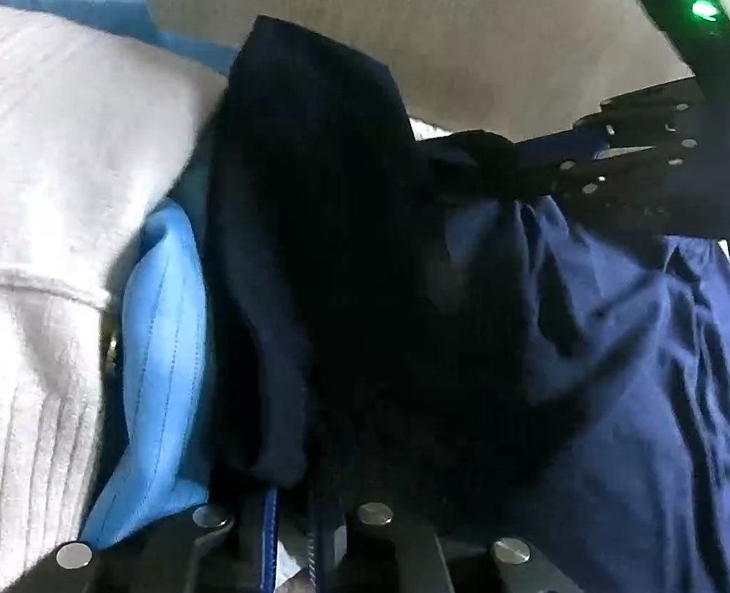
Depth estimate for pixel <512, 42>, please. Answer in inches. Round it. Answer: 10in.
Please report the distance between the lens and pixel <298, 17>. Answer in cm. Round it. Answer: 24cm.
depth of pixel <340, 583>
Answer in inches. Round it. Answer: 3in.
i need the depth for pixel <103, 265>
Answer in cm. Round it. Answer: 8cm.
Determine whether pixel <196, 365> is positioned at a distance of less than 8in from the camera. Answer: Yes.
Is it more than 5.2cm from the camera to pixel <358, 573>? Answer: Yes.
